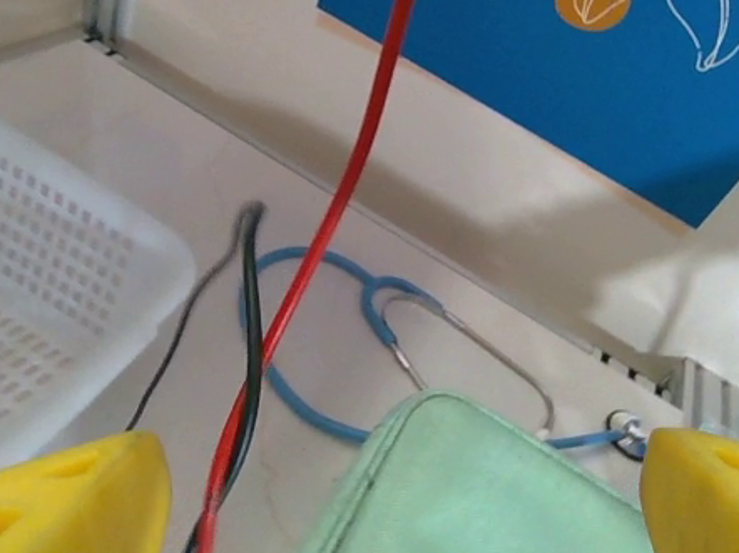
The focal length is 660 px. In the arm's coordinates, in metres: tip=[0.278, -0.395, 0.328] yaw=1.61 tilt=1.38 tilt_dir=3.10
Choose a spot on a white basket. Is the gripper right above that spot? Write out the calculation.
White basket: at (15, 283)
Going straight down, the gripper lands: below the image
Offset right in the image: about -0.164 m
Offset up in the image: about 0.260 m
Image right, in the arm's axes = (cos(yaw), sin(yaw)) = (cos(1.61), sin(1.61)) = (-0.039, 0.999)
Image up, in the arm's axes = (-sin(yaw), cos(yaw)) = (-0.999, -0.039)
Move = offset right * image right + offset up * image up = -0.164 * (-0.039, 0.999) + 0.260 * (-0.999, -0.039) = (-0.253, -0.174) m
New position = tip + move = (0.278, -0.395) + (-0.253, -0.174) = (0.025, -0.569) m
Length of the move = sqrt((-0.253)^2 + (-0.174)^2) = 0.307 m
Lined up (within 0.02 m)? 0.307 >= 0.02, so no
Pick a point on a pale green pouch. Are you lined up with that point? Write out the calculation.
Pale green pouch: at (457, 520)
Going straight down, the gripper lands: below the image
Offset right in the image: about 0.111 m
Offset up in the image: about 0.121 m
Image right, in the arm's axes = (cos(yaw), sin(yaw)) = (cos(1.61), sin(1.61)) = (-0.039, 0.999)
Image up, in the arm's axes = (-sin(yaw), cos(yaw)) = (-0.999, -0.039)
Move = offset right * image right + offset up * image up = 0.111 * (-0.039, 0.999) + 0.121 * (-0.999, -0.039) = (-0.125, 0.106) m
New position = tip + move = (0.278, -0.395) + (-0.125, 0.106) = (0.153, -0.289) m
Length of the move = sqrt((-0.125)^2 + 0.106^2) = 0.164 m
Lined up (within 0.02 m)? 0.164 >= 0.02, so no
